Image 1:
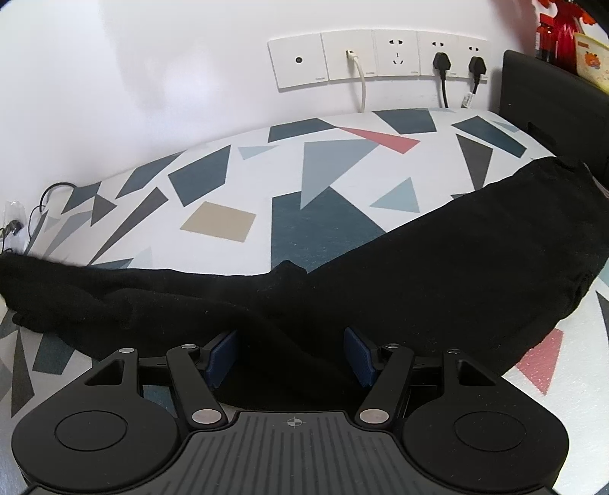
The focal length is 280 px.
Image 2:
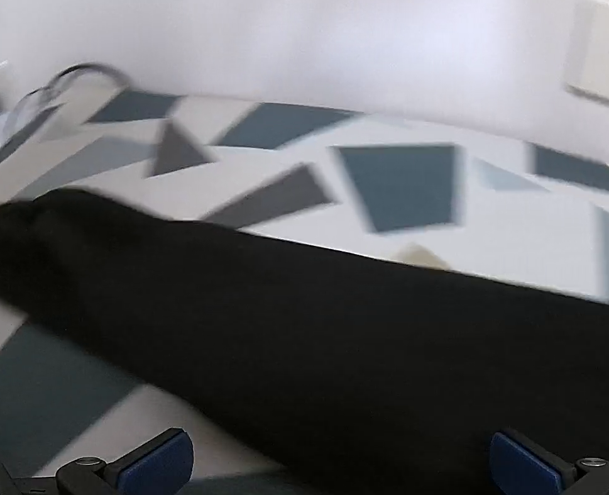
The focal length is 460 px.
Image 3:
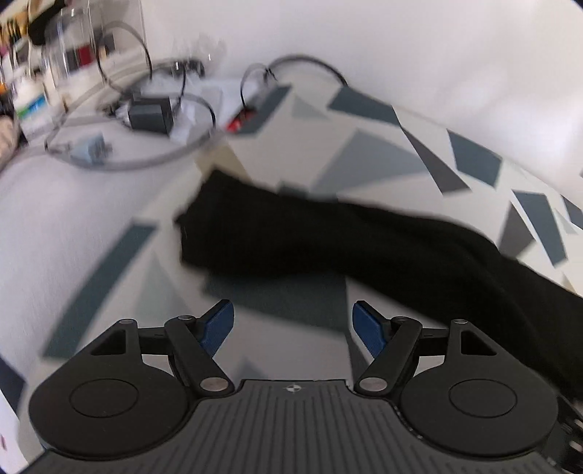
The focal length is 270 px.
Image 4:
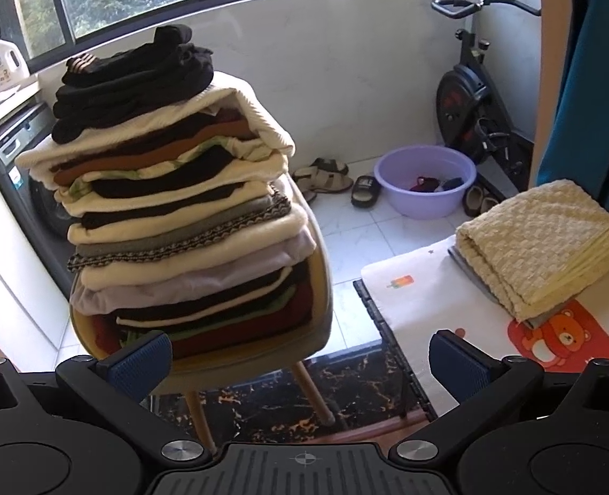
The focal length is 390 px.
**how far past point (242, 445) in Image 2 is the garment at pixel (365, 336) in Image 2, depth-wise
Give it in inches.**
The garment at pixel (365, 336) in Image 2 is farther by 1.1 inches.

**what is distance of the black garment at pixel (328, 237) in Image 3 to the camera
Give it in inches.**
Around 8.0 inches.

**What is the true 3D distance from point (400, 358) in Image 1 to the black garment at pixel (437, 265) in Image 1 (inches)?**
Somewhere around 4.0 inches.

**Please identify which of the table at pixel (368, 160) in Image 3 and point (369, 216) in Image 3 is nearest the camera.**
That's point (369, 216) in Image 3.

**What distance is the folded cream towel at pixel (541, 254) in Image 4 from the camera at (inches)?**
That's 24.0 inches.

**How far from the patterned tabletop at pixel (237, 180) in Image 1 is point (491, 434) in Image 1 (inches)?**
That's roughly 13.6 inches.

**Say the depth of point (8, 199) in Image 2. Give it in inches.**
14.0 inches or so.

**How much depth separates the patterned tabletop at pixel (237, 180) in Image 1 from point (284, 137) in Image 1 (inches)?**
The gap is 2.7 inches.

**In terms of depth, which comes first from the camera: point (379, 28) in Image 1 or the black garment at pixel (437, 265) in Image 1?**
That's the black garment at pixel (437, 265) in Image 1.

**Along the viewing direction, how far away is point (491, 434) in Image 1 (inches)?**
The camera is 1.6 inches from point (491, 434) in Image 1.

